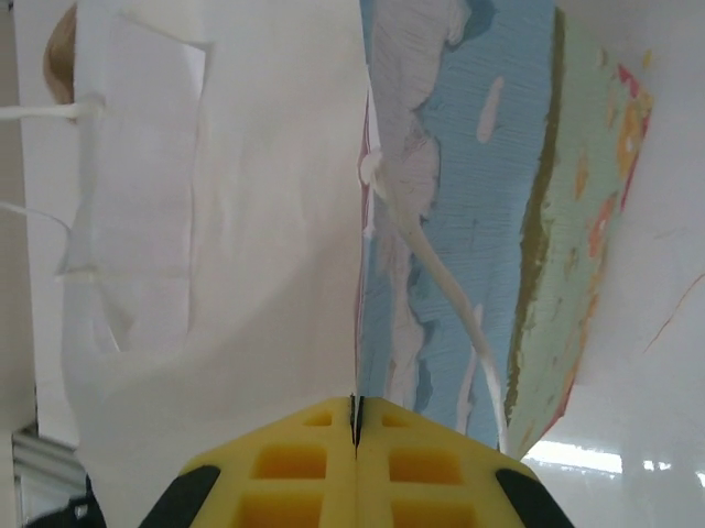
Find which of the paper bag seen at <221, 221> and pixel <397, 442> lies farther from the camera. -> the paper bag seen at <221, 221>
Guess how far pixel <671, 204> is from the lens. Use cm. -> 28.1cm
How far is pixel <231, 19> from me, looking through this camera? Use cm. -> 38.8cm
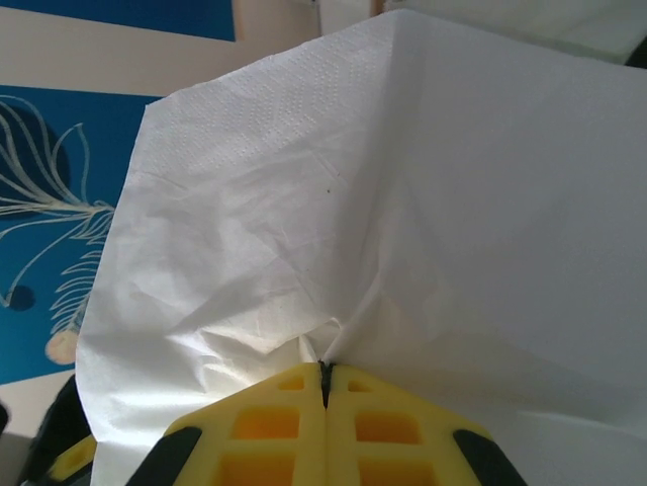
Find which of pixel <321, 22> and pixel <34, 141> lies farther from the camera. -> pixel <321, 22>
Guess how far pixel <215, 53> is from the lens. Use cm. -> 69.5cm
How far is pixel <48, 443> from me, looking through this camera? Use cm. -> 20.5cm
